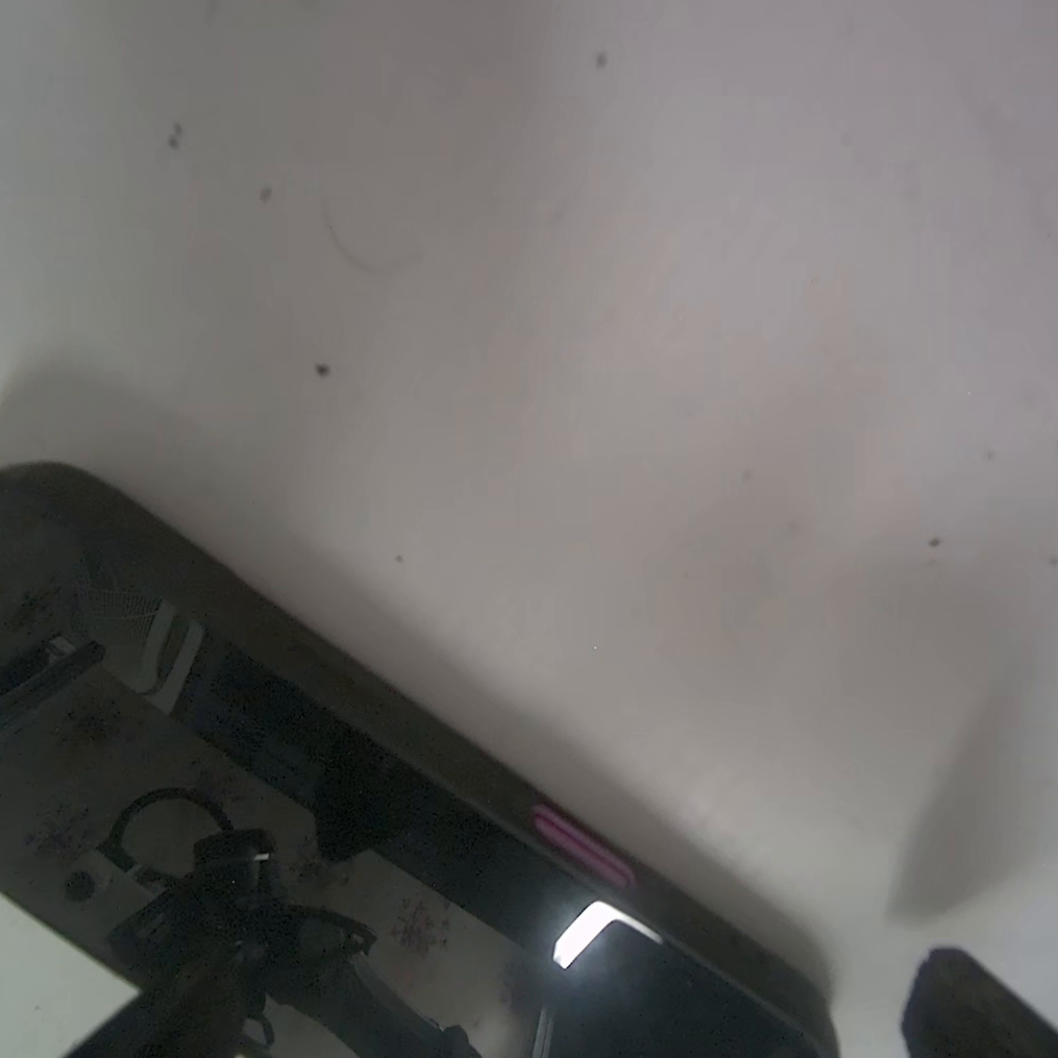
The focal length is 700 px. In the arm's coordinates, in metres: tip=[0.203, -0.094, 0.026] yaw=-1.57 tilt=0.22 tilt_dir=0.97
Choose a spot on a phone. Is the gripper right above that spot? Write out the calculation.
Phone: pixel (579, 1050)
Where the gripper would land: (574, 915)
Gap right in the image ≈ 0.001 m
Gap up in the image ≈ -0.026 m
Image right, in the arm's axes = (cos(yaw), sin(yaw)) = (cos(-1.57), sin(-1.57)) = (0.001, -1.000)
Image up, in the arm's axes = (-sin(yaw), cos(yaw)) = (1.000, 0.001)
Move = gap right × image right + gap up × image up = 0.001 × (0.001, -1.000) + (-0.026) × (1.000, 0.001) = (-0.026, -0.001) m
Target = tip + move = (0.203, -0.094) + (-0.026, -0.001) = (0.177, -0.095) m
Distance to move = √((-0.026)² + (-0.001)²) = 0.026 m
Lined up (within 0.02 m)? 0.026 ≥ 0.02, so no
